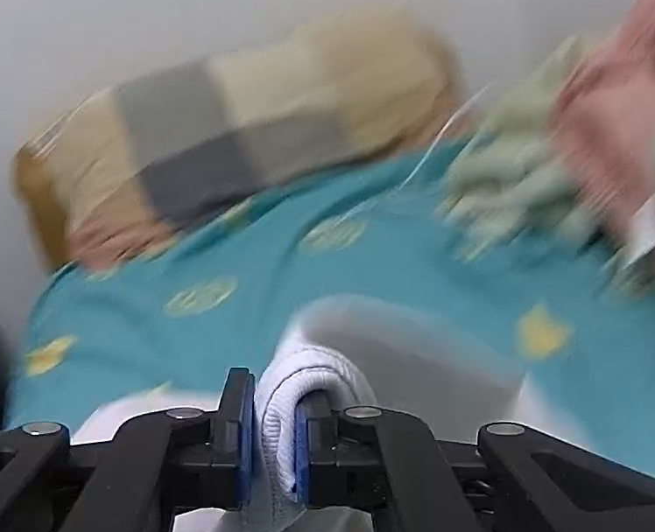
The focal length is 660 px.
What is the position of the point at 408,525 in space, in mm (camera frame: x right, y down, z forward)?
(10, 30, 72)

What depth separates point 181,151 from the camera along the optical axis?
3.218 feet

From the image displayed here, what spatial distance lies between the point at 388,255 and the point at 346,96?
0.420 metres

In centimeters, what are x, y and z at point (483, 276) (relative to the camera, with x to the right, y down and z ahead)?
(15.1, 1.1, 62.1)

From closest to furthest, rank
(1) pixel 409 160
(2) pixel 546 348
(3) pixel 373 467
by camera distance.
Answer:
(3) pixel 373 467 → (2) pixel 546 348 → (1) pixel 409 160

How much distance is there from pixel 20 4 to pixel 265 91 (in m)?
0.524

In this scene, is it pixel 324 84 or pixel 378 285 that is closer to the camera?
pixel 378 285

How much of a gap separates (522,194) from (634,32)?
23.6 cm

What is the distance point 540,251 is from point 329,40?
0.602 m

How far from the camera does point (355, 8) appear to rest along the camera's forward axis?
49.63 inches

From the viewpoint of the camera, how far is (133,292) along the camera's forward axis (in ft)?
2.528

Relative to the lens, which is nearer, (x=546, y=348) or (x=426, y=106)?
(x=546, y=348)

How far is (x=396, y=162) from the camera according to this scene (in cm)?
98.3

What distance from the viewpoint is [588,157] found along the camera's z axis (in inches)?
24.77

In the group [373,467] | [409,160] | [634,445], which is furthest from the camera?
[409,160]

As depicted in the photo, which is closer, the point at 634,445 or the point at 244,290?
the point at 634,445

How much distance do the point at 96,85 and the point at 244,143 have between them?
38.5 cm

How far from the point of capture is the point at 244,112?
101.7 centimetres

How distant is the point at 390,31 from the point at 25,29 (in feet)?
2.272

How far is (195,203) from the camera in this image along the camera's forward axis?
0.940 meters

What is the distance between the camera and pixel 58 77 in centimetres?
113.2

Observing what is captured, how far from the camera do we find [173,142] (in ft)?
3.252

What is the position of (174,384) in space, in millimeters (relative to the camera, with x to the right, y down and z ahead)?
(-138, 110, 581)
